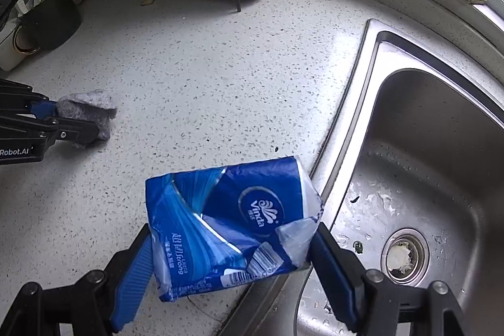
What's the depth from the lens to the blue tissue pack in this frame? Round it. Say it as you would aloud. ten centimetres
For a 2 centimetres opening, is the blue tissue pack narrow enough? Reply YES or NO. NO
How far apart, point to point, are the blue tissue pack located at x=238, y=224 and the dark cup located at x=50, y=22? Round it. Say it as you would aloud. thirty-nine centimetres
